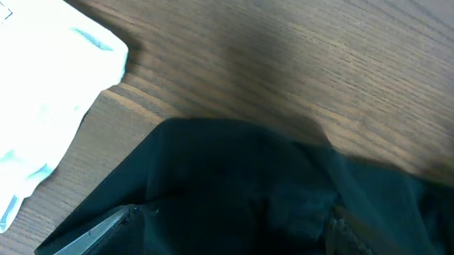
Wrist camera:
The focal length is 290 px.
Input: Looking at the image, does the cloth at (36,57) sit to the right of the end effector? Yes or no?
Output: no
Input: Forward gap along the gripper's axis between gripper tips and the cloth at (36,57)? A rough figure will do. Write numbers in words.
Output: twelve centimetres
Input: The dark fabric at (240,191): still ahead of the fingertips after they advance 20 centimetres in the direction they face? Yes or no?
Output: no
